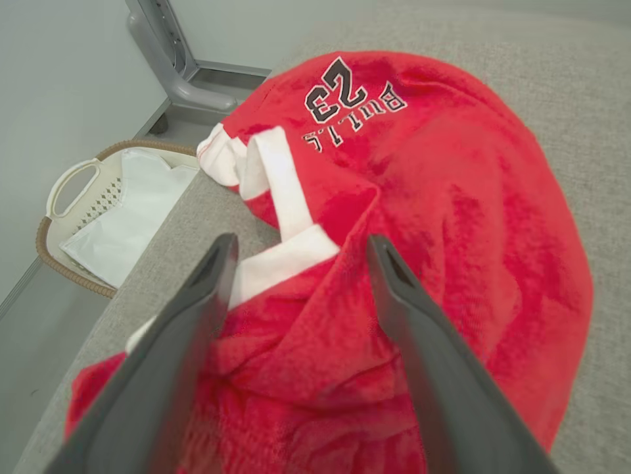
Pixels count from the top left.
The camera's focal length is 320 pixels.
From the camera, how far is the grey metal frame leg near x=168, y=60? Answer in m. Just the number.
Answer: 0.604
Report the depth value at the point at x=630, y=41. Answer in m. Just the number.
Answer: 0.226
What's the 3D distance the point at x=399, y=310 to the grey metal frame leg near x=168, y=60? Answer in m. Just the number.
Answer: 0.713
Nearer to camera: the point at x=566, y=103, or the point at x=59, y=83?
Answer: point at x=566, y=103
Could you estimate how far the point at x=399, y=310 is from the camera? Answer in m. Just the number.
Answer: 0.080
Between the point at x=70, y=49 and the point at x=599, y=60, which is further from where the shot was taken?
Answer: point at x=70, y=49
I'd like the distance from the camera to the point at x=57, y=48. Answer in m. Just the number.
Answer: 0.420
